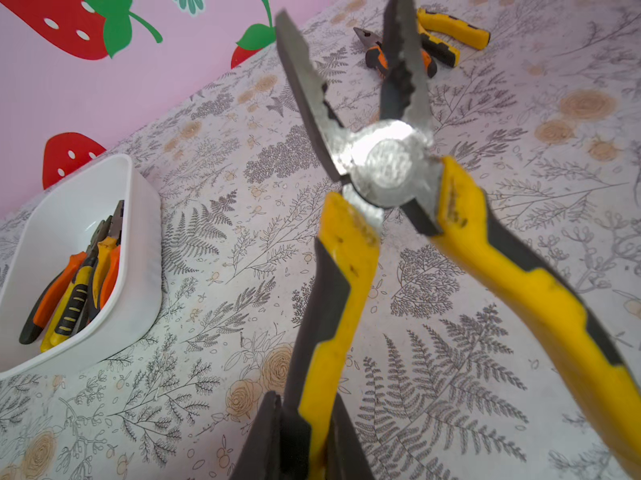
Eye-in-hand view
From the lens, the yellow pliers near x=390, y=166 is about 61mm away.
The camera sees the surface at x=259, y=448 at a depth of 57mm.
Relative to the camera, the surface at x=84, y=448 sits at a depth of 231mm.
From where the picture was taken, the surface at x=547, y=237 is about 202mm away.
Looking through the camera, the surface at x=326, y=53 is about 419mm away.
